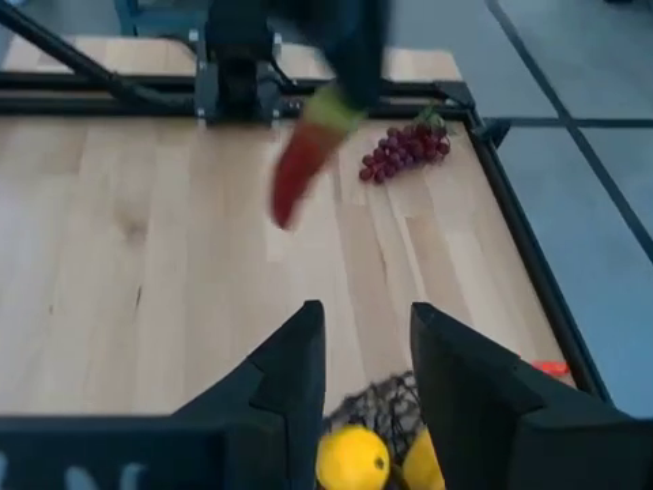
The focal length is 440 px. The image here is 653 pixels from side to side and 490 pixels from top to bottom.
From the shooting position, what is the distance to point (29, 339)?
0.443m

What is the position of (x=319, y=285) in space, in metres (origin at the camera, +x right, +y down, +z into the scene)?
(-0.009, 0.048, 0.527)

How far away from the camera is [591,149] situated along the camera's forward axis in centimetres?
205.8

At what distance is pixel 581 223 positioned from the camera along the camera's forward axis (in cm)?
176.5

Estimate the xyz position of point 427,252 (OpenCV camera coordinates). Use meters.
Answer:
(0.132, 0.010, 0.576)

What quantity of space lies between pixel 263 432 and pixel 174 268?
0.499 meters

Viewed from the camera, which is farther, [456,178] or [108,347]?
[456,178]

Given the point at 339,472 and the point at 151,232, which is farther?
the point at 151,232

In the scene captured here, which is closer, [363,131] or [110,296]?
[110,296]

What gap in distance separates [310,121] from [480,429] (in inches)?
8.18

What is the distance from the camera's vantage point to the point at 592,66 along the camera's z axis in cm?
249.9

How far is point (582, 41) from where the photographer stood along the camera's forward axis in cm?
264.9

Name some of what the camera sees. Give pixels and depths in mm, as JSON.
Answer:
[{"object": "red-green fruit", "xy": [297, 172], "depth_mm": 261}]

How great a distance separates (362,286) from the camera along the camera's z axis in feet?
1.752

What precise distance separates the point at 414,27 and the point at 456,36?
24.5 centimetres

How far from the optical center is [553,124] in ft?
7.004

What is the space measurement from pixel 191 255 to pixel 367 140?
32.0 centimetres

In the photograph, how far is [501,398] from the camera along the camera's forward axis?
0.063 metres
